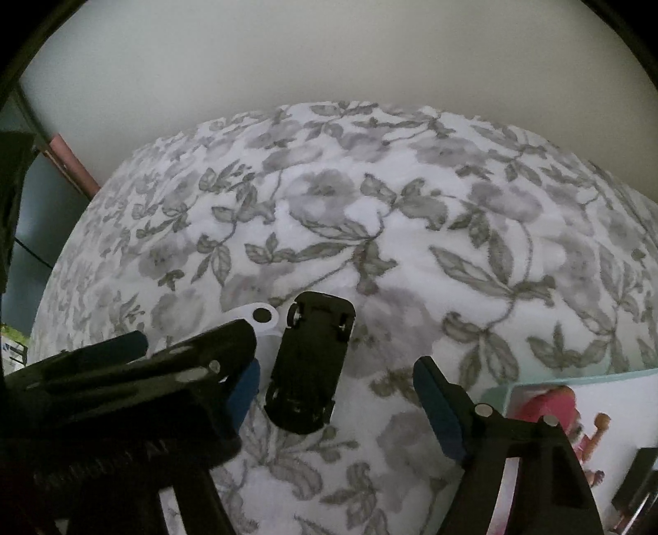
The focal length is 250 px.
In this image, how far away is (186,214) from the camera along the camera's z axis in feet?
0.810

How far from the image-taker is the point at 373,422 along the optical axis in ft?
0.384

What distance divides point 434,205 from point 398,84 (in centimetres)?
23.6

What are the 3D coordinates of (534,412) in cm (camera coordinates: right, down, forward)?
(9.6, 6.5, 7.4)

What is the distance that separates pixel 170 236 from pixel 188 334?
12.1cm

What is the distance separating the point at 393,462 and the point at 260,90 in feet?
1.633

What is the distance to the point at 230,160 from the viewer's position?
0.281 m

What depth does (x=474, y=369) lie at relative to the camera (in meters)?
0.117

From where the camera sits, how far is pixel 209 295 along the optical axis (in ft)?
0.599

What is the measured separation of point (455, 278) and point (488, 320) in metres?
0.034

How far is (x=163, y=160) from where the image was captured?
0.368m

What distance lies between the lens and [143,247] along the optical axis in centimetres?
24.4

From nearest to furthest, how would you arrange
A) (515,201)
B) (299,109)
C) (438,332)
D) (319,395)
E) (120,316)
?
(319,395)
(438,332)
(515,201)
(120,316)
(299,109)

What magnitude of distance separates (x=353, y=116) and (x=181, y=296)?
0.891ft

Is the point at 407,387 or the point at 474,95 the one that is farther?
the point at 474,95

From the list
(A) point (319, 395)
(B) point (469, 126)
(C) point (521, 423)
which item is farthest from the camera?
(B) point (469, 126)

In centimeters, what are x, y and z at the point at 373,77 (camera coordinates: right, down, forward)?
(6.0, -27.0, 28.0)

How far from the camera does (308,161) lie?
0.237 m

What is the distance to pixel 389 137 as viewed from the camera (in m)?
0.233

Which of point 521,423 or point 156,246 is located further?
point 156,246

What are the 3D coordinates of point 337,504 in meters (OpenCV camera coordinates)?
(0.004, 0.130, 0.094)

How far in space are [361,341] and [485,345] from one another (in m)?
0.074

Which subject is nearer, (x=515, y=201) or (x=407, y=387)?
(x=407, y=387)
